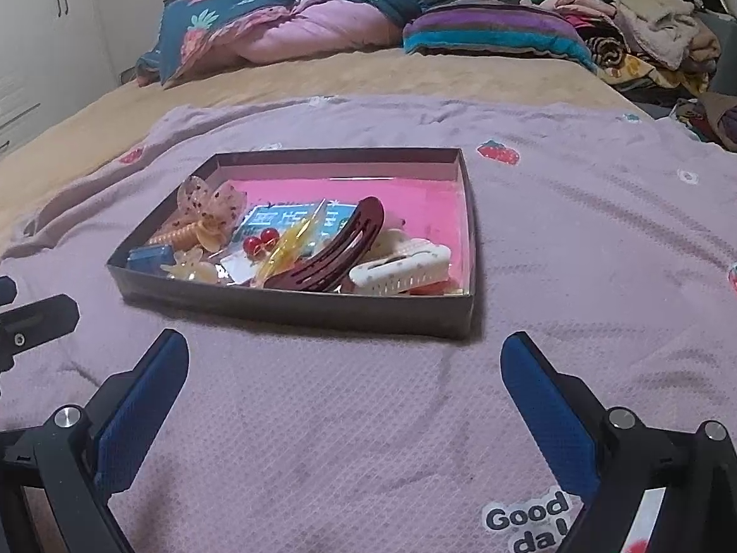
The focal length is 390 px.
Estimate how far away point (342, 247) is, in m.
0.285
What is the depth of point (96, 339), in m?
0.266
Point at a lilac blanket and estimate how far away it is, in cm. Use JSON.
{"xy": [317, 478], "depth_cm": 17.4}
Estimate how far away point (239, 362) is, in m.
0.245
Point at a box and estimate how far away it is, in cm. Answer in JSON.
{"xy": [419, 182], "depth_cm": 42.2}
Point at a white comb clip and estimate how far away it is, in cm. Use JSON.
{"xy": [426, 265], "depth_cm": 27.2}
